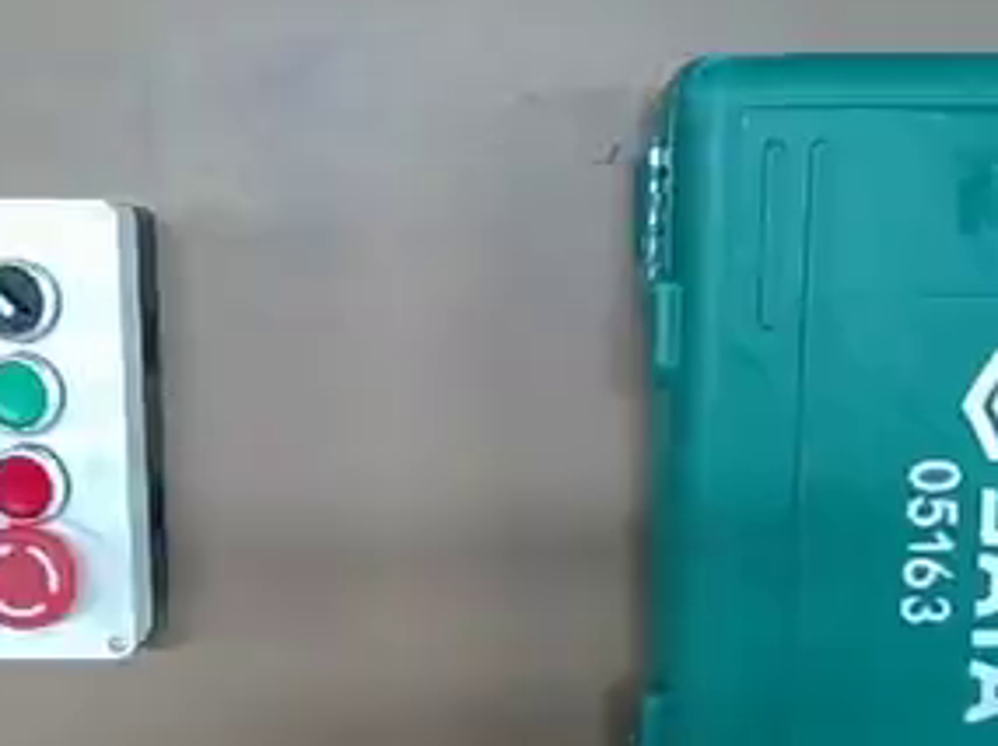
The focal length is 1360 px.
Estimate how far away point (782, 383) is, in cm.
48.8
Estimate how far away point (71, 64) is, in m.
0.530
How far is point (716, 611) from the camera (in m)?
0.506
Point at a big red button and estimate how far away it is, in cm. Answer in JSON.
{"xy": [22, 572], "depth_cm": 49.0}
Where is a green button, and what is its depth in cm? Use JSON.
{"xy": [15, 390], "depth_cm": 48.4}
